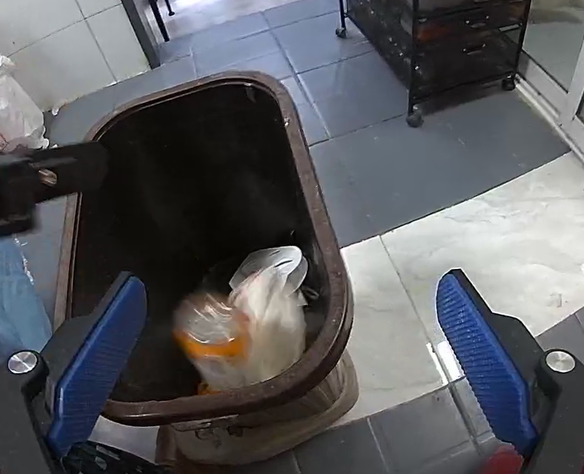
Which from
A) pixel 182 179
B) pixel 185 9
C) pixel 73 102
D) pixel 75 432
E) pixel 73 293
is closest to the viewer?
pixel 75 432

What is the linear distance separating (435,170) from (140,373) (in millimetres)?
773

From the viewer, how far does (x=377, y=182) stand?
36.31 inches

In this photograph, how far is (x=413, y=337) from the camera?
73.6cm

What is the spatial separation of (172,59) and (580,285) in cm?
140.0

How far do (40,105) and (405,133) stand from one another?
4.129 feet

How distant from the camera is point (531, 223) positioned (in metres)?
0.798

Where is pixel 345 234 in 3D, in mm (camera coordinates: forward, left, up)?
(872, -112, 4)

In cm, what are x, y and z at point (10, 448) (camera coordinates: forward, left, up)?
(5.4, 4.8, -3.9)

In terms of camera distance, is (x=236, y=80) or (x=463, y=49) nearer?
(x=236, y=80)

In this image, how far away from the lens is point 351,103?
106.6 centimetres

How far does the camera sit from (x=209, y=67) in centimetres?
126.6

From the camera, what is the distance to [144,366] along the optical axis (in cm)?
37.7

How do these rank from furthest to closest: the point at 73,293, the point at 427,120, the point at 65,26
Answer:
the point at 65,26
the point at 427,120
the point at 73,293

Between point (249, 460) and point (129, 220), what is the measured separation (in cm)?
36.8

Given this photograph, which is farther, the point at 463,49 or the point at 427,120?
the point at 427,120

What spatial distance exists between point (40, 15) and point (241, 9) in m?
0.982

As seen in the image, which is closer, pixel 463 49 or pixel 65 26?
pixel 463 49

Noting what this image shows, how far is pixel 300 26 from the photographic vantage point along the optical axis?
1313mm

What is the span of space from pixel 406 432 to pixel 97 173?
2.224ft

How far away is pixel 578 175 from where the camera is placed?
0.828m

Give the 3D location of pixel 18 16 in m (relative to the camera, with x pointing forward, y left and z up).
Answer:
(0.987, 0.884, 0.661)

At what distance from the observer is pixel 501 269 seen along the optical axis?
76.6cm
